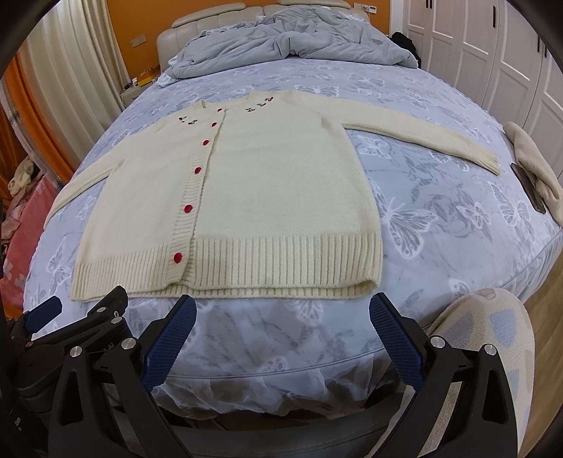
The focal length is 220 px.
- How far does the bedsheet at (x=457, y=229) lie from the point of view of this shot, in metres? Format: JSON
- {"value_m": 0.234}
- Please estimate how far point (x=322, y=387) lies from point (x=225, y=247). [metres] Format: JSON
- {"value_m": 0.187}
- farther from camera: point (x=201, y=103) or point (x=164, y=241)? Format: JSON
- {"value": "point (x=201, y=103)"}
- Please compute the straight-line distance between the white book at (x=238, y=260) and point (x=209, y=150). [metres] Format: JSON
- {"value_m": null}
